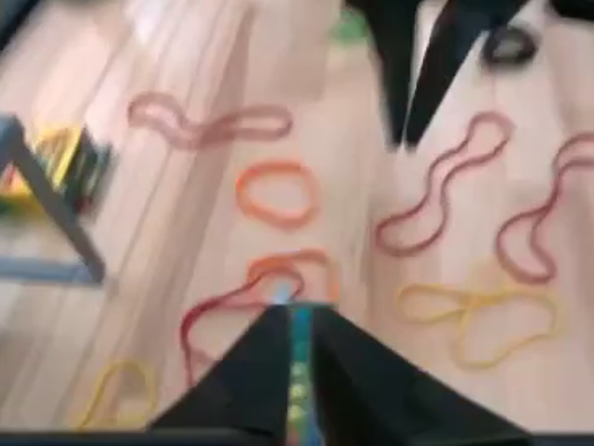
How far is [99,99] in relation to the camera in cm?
46.8

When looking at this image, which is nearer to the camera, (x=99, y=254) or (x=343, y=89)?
(x=99, y=254)

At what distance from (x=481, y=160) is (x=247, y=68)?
220 millimetres

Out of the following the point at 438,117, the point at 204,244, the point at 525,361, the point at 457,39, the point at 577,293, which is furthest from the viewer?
the point at 438,117

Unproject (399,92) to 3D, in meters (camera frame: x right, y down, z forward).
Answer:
(0.040, -0.051, 0.213)

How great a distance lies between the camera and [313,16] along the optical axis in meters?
0.52

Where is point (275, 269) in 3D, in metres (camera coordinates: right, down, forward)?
(-0.015, 0.030, 0.340)

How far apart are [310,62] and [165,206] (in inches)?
7.68

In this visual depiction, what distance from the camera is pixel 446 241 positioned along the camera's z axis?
0.35 meters

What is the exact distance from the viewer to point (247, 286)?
0.33 metres

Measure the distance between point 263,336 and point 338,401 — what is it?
0.053ft

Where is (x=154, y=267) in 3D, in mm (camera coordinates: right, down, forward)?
(-97, 30, 347)

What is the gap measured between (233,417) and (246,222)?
0.31m

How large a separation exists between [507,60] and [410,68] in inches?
11.17

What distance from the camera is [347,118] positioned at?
1.398 ft

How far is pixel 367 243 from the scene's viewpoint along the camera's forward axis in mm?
349

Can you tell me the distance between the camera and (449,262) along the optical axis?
13.25 inches

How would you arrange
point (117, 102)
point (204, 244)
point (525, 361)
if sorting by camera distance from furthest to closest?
point (117, 102) > point (204, 244) > point (525, 361)

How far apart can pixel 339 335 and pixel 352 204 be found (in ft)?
0.94

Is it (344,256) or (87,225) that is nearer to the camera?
(344,256)

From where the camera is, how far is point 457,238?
34.8 centimetres

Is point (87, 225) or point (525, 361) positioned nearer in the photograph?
point (525, 361)

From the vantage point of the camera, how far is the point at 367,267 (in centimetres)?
33.7
